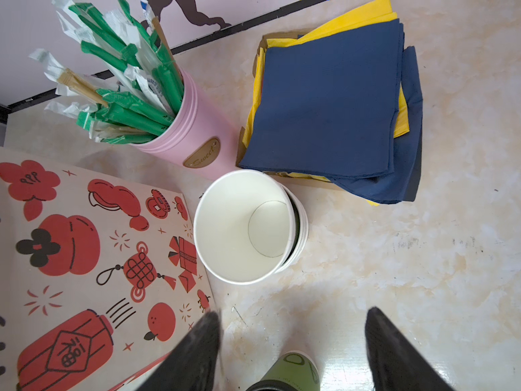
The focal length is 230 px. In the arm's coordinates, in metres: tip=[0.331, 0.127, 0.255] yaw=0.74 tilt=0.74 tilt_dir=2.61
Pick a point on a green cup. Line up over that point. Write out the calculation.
Green cup: at (288, 384)
Spot straight below the gripper: (333, 270)
Gap right in the picture ≈ -0.042 m
Gap up in the picture ≈ -0.095 m
Picture right, in the arm's axes = (cos(yaw), sin(yaw)) = (cos(0.74), sin(0.74)) = (0.738, 0.674)
Picture up, in the arm's axes = (-sin(yaw), cos(yaw)) = (-0.674, 0.738)
Move = gap right × picture right + gap up × picture up = -0.042 × (0.738, 0.674) + (-0.095) × (-0.674, 0.738) = (0.033, -0.098) m
Goal = tip + move = (0.331, 0.127) + (0.033, -0.098) = (0.364, 0.029) m
Distance to move = √(0.033² + (-0.098)²) = 0.103 m
Lined up before moving (within 0.02 m)? 0.103 ≥ 0.02, so no
